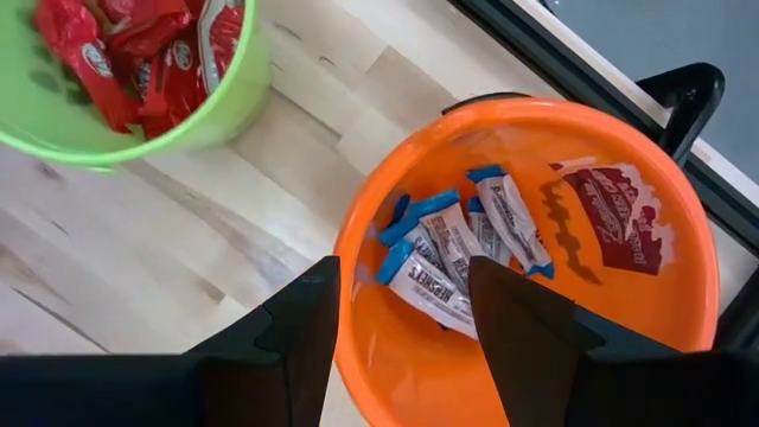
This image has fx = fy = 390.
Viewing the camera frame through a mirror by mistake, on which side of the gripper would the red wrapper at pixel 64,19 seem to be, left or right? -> Right
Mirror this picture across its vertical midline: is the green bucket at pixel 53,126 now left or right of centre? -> Right
